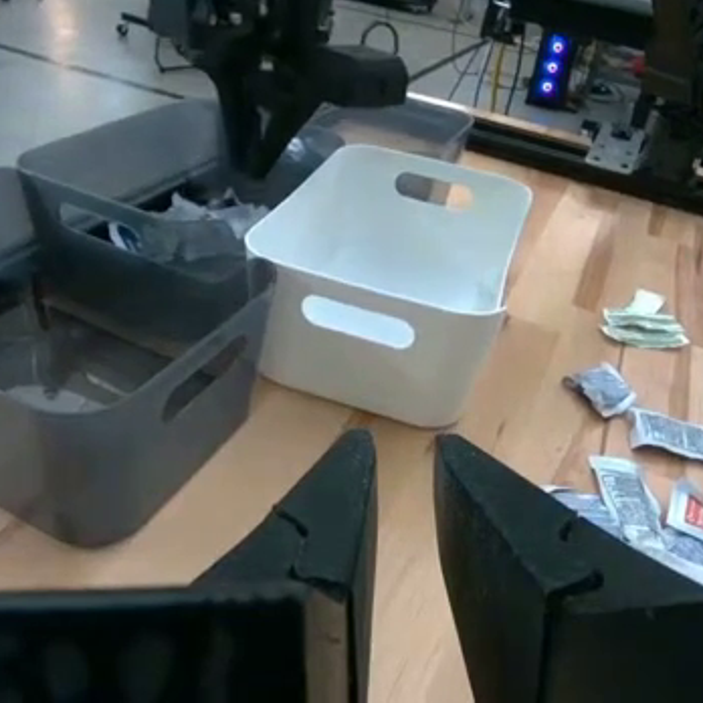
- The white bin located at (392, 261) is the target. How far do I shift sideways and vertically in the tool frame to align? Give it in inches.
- 0.8 in to the right, then 2.2 in down
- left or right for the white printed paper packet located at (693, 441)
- right
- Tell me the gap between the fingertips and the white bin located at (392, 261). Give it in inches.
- about 16.1 in
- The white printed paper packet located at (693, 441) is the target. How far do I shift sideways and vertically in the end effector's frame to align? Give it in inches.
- 7.5 in to the right, then 5.0 in down
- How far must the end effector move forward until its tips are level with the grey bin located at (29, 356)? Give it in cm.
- about 25.5 cm
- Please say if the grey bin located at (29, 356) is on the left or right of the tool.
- left
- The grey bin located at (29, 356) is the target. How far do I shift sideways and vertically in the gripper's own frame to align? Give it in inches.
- 7.8 in to the left, then 3.1 in down
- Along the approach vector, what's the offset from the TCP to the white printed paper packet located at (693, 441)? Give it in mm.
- about 243 mm
